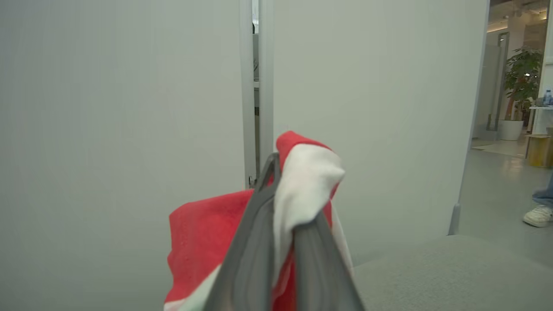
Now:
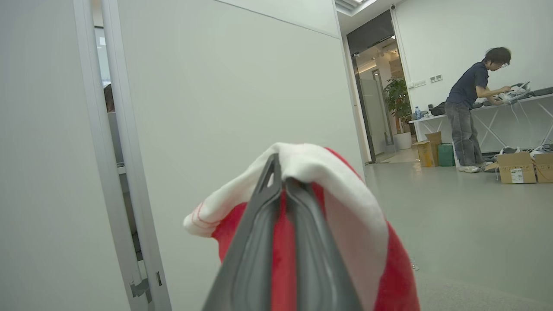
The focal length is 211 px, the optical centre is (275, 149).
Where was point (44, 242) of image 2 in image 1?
[197, 130]
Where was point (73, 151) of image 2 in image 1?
[223, 61]
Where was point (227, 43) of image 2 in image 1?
out of view
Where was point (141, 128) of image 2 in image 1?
[276, 50]
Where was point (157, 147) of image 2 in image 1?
[284, 71]
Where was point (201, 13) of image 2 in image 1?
out of view
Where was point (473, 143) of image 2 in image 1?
out of view
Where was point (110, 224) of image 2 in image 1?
[242, 130]
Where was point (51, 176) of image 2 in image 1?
[206, 79]
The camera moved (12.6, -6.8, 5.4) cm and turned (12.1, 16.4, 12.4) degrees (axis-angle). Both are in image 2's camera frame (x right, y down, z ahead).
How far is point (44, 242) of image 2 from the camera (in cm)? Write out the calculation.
Same point in image 1: (197, 130)
Lens distortion: too large to triangulate
Estimated depth ≈ 37.7 cm
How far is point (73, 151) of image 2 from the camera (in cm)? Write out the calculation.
Same point in image 1: (223, 61)
Lens distortion: too large to triangulate
Estimated depth ≈ 43.4 cm
